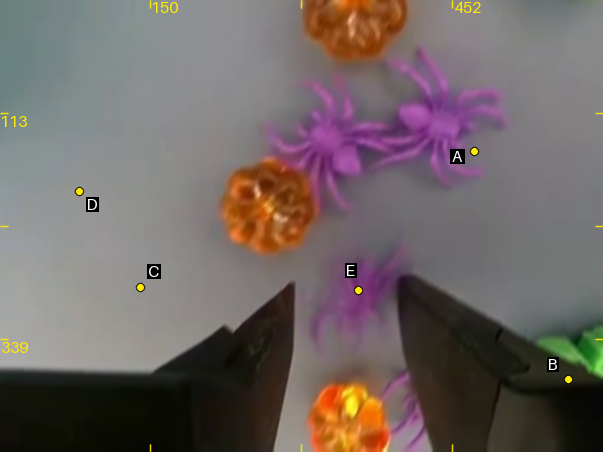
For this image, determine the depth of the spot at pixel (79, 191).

10.8 centimeters

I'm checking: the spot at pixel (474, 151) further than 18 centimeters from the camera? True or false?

False

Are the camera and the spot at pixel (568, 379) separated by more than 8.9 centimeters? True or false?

False

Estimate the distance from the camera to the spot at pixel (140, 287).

11.3 centimeters

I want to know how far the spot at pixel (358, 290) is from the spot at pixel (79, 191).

7.8 centimeters

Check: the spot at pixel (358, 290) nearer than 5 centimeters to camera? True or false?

False

